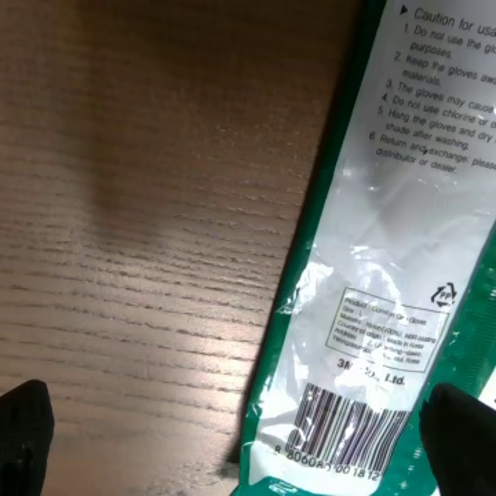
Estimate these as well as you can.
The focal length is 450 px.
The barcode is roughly 3.5 centimetres across.
